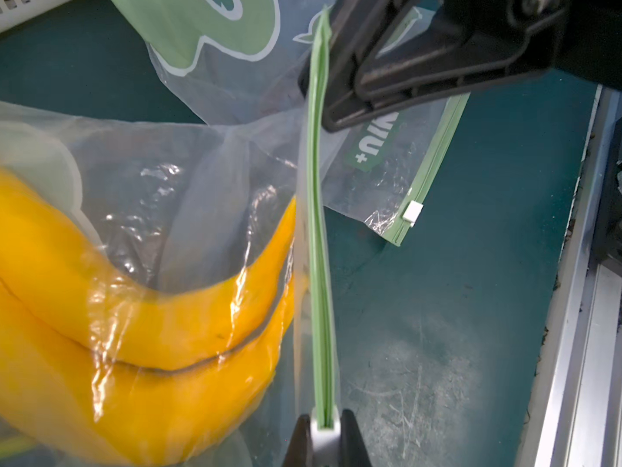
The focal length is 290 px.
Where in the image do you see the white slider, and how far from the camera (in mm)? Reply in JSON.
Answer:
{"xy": [325, 441], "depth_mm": 79}

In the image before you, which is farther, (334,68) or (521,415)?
(521,415)

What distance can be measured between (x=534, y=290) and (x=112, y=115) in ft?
1.029

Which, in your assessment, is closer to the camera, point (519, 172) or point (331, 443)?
point (331, 443)

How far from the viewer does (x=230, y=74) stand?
21.4cm

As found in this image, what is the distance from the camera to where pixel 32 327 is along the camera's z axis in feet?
0.405

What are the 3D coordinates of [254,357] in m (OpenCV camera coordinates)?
(-0.027, 0.055, 0.140)

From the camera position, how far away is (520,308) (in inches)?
7.57

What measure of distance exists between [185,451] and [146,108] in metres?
0.198

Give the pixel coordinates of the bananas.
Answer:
(114, 293)

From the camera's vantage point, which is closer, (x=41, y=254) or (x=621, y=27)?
(x=621, y=27)

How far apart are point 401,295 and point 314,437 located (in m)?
0.119

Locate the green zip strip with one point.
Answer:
(316,239)

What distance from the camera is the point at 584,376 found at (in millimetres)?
179

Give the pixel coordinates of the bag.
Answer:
(190, 180)

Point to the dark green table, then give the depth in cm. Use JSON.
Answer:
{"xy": [431, 330], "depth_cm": 17.7}

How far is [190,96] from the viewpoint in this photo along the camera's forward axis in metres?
0.208

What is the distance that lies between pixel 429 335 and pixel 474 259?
6.5 cm

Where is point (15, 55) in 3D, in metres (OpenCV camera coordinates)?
(-0.202, -0.114, 0.213)

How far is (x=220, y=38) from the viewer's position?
0.694ft

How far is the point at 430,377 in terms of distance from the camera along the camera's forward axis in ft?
0.547

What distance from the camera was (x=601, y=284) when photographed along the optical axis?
0.684 feet
